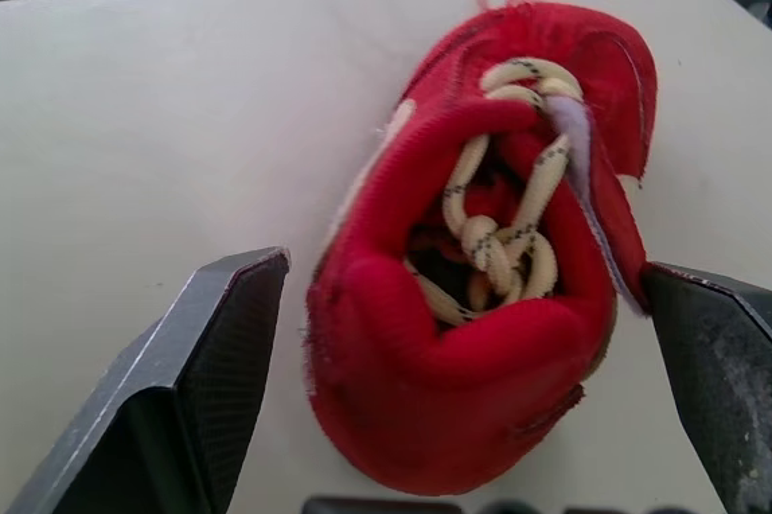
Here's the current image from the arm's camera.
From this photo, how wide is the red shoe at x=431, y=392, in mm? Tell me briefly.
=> Measured across, the red shoe at x=431, y=392 comes to 54 mm.
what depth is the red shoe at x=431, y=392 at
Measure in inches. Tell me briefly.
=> The red shoe at x=431, y=392 is at a depth of 3.1 in.
